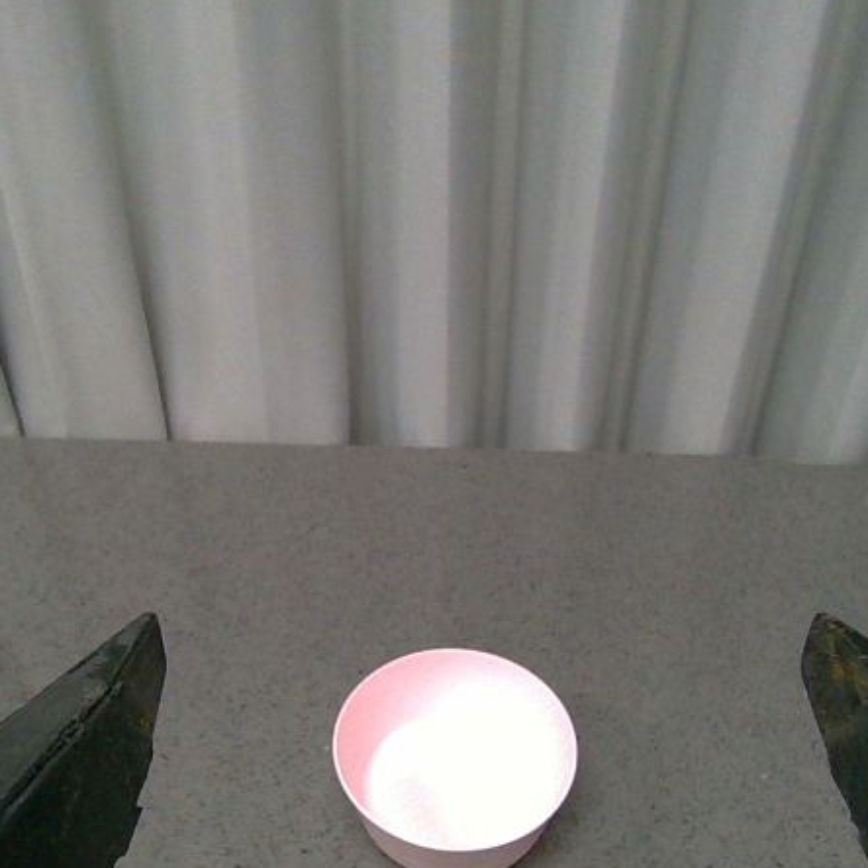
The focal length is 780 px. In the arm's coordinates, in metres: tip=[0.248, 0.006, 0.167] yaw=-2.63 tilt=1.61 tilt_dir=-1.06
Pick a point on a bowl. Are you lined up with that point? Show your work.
Bowl: at (453, 741)
Spot straight below the gripper: below the picture
Offset right in the picture ≈ 0.011 m
Offset up in the picture ≈ 0.235 m
Picture right, in the arm's axes = (cos(yaw), sin(yaw)) = (cos(-2.63), sin(-2.63)) = (-0.872, -0.490)
Picture up, in the arm's axes = (-sin(yaw), cos(yaw)) = (0.490, -0.872)
Move = offset right × picture right + offset up × picture up = 0.011 × (-0.872, -0.490) + 0.235 × (0.490, -0.872) = (0.106, -0.210) m
New position = tip + move = (0.248, 0.006) + (0.106, -0.210) = (0.354, -0.204) m
Distance to move = √(0.106² + (-0.210)²) = 0.235 m
Lined up (within 0.02 m)? 0.235 ≥ 0.02, so no
